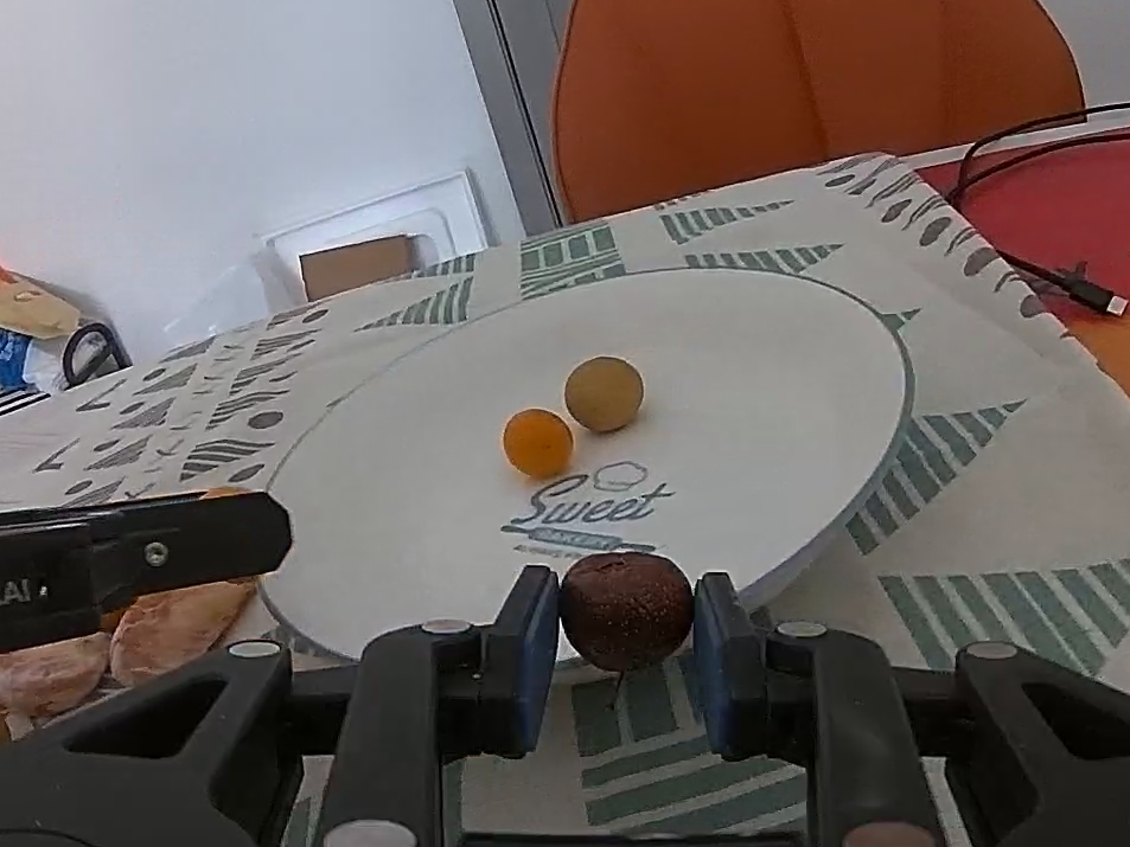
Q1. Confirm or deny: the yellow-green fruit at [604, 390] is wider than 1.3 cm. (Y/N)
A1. Y.

